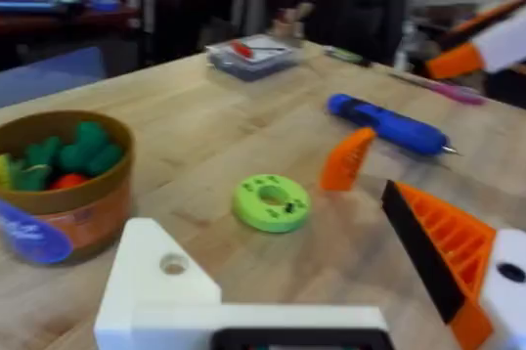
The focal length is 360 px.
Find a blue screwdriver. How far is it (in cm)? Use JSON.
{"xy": [408, 132], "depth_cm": 55.2}
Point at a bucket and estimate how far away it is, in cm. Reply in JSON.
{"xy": [60, 224], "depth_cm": 29.7}
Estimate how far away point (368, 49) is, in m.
1.452
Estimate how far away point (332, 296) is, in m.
0.340
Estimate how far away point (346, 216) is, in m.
0.435
